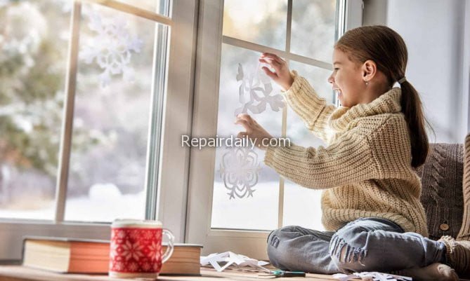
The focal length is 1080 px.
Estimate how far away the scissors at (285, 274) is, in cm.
242.5
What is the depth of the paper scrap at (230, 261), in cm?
254.8
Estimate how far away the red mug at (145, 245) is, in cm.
202.7
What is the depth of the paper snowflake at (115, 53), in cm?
256.4
